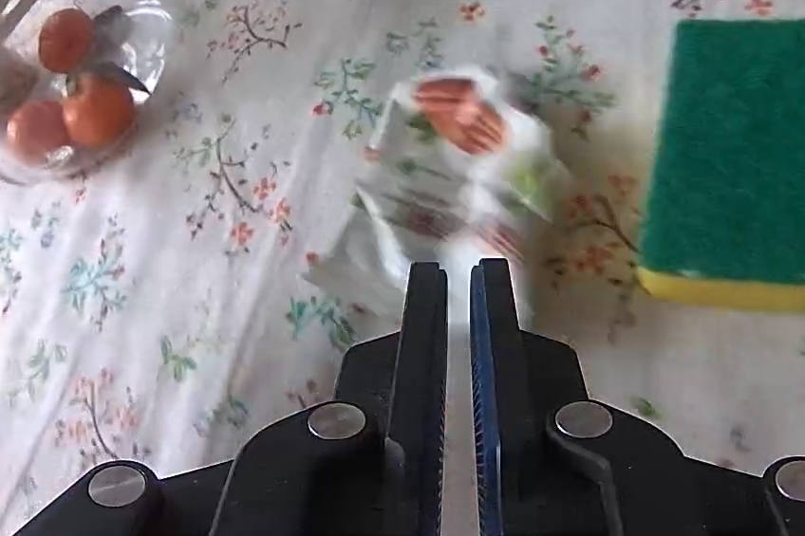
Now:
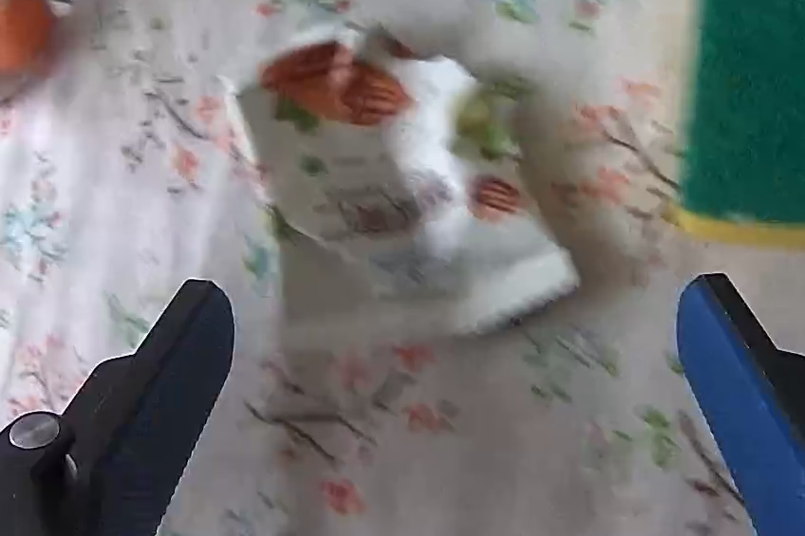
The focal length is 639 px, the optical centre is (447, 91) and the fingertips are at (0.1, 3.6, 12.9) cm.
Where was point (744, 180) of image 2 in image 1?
[695, 245]
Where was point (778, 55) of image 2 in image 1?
[731, 143]
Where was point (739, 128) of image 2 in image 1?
[692, 202]
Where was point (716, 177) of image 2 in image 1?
[671, 243]
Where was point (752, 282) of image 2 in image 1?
[707, 339]
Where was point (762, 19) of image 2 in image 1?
[719, 114]
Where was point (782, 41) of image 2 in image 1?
[735, 131]
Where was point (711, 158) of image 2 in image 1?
[668, 228]
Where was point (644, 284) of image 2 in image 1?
[616, 340]
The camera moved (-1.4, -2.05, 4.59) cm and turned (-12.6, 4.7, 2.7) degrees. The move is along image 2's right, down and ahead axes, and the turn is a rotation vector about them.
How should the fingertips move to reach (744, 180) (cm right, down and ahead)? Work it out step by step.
Same point in image 1: (695, 245)
Lens distortion: large, but it has little effect on this depth
Corrected for the turn = (695, 245) rotated by (12.6, -4.7, -2.7) degrees = (634, 89)
Parallax in x = 634 - 744 = -110 px
Pixels from centre = 634 - 447 = 187 px
Depth = (focal length * move right - pixels from centre * move ahead) / parallax = (639 * (-1.4) - 187 * 4.59) / (-110) = (-894.6 - 858.33) / (-110) = -1752.93 / (-110) = 15.9 cm
Right of the camera: about 8.1 cm
Down from the camera: about 2.4 cm
Offset = (right, down, depth) - fingertips = (8.1, 2.4, 15.9) - (0.1, 3.6, 12.9) = (8.0, -1.2, 3.0) cm
If I closed now, would that point be between the fingertips? no
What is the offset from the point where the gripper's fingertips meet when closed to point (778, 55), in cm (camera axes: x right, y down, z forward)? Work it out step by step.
Same point in image 1: (731, 143)
Lens distortion: too large to triangulate
Estimated depth: about 16.0 cm
Right of the camera: about 9.2 cm
Down from the camera: about -1.0 cm
Offset = (right, down, depth) - fingertips = (9.2, -1.0, 16.0) - (0.1, 3.6, 12.9) = (9.1, -4.6, 3.1) cm
If I closed now, would that point be between the fingertips? no
